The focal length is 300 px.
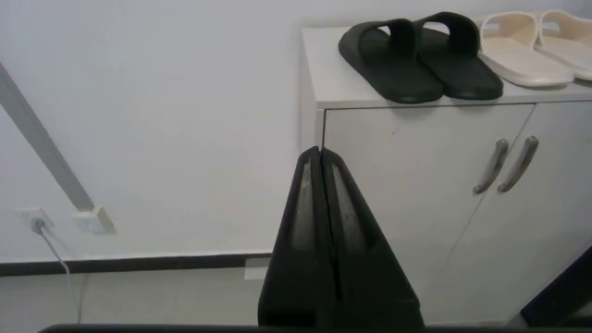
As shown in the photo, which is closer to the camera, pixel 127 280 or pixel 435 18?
pixel 435 18

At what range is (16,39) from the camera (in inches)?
22.32

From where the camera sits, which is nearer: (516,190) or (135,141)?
(516,190)

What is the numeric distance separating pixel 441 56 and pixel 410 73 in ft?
0.262

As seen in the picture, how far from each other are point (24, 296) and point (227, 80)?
1.019m

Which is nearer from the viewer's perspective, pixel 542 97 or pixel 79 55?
pixel 542 97

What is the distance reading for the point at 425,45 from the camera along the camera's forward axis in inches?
17.08

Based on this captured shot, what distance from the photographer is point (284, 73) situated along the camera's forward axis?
2.063 feet

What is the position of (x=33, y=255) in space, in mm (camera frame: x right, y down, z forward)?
(-841, 279, 977)

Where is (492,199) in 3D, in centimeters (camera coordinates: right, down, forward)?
(32.9, 4.7, 48.5)

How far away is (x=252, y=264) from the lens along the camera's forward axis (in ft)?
3.460

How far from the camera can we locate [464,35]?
411mm

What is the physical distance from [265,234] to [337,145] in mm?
647

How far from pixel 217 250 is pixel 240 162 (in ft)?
1.274

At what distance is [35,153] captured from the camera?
2.360 ft

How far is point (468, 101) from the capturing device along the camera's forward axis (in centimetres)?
35.6

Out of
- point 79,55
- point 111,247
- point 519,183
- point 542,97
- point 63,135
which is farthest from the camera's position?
point 111,247

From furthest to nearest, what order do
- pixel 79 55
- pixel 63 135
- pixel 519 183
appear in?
pixel 63 135 > pixel 79 55 > pixel 519 183

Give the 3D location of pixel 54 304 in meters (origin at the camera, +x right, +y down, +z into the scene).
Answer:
(-0.768, 0.436, 0.968)

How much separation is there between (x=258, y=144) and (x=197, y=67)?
22.2 centimetres

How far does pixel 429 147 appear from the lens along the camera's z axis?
401 mm

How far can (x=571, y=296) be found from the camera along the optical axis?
79.4cm

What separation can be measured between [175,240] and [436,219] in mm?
780
